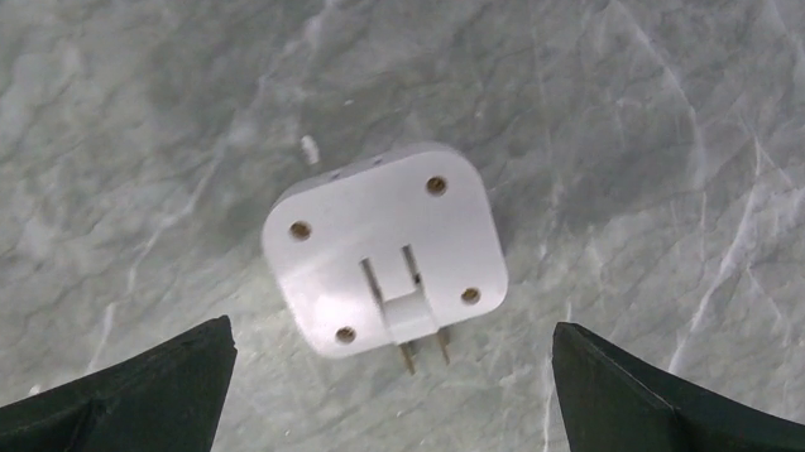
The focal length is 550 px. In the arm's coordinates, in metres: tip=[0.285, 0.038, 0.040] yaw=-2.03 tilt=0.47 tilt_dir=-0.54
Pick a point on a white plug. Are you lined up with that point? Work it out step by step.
White plug: at (386, 249)
Spot straight below the gripper: (394, 302)
Error right in the picture: about -0.002 m
Error up in the picture: about 0.017 m
Picture right, in the arm's axes = (cos(yaw), sin(yaw)) = (cos(-2.03), sin(-2.03)) = (-0.443, -0.896)
Picture up, in the arm's axes = (-sin(yaw), cos(yaw)) = (0.896, -0.443)
Move = error right * picture right + error up * picture up = -0.002 * (-0.443, -0.896) + 0.017 * (0.896, -0.443) = (0.016, -0.006) m
New position = tip + move = (0.285, 0.038) + (0.016, -0.006) = (0.301, 0.032) m
Length of the move = sqrt(0.016^2 + (-0.006)^2) = 0.017 m
Lined up (within 0.02 m)? 0.017 < 0.02, so yes
